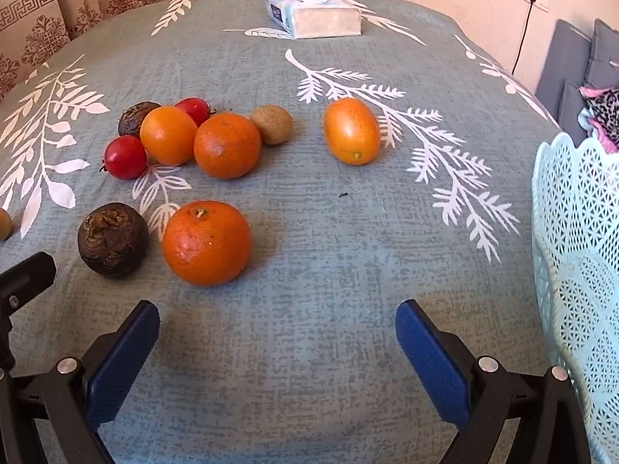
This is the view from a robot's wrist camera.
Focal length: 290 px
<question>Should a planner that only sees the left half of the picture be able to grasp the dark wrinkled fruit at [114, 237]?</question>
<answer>Yes</answer>
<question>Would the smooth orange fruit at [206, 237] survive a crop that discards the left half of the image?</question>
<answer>No</answer>
